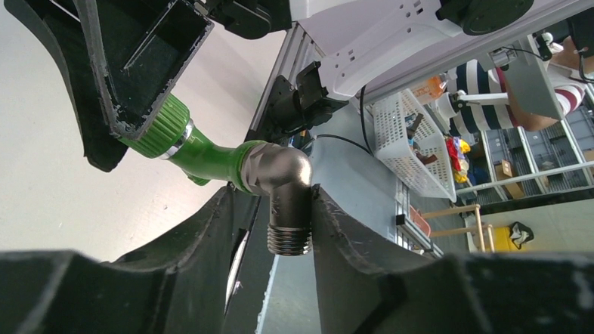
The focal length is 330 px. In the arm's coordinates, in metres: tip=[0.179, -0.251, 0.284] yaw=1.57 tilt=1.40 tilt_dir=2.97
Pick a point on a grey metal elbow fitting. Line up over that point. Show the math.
Grey metal elbow fitting: pixel (276, 165)
Going straight down, the gripper lands at: (271, 192)
Gap right in the image ≈ -0.008 m
Gap up in the image ≈ 0.006 m
Image right, in the arm's axes = (cos(yaw), sin(yaw)) = (cos(1.57), sin(1.57)) = (0.001, 1.000)
Image up, in the arm's axes = (-sin(yaw), cos(yaw)) = (-1.000, 0.001)
Move = gap right × image right + gap up × image up = -0.008 × (0.001, 1.000) + 0.006 × (-1.000, 0.001) = (-0.006, -0.008) m
New position = tip + move = (0.179, -0.251) + (-0.006, -0.008) = (0.173, -0.259) m
Length of the move = √((-0.006)² + (-0.008)²) = 0.010 m
Lined up to begin with (within 0.02 m)? 0.010 < 0.02, so yes
